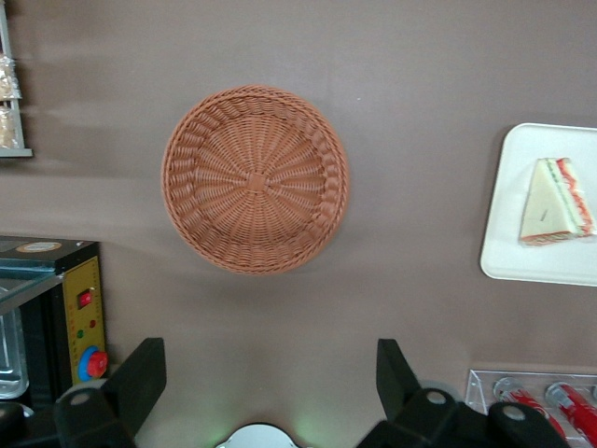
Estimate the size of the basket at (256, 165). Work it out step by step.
Actual size ≈ 29.2 cm
Edge pixels: (255, 85), (255, 273)
Size in the image = 273 - 85 = 188 px
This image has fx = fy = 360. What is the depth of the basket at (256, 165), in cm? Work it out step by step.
Distance from the camera = focal length × actual size / size in the image = 360 × 29.2 / 188 = 55.9 cm
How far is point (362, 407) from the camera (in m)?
0.706
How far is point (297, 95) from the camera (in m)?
0.532
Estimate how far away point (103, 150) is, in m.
0.608
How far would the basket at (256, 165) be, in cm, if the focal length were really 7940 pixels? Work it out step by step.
Distance from the camera = focal length × actual size / size in the image = 7940 × 29.2 / 188 = 1233.2 cm
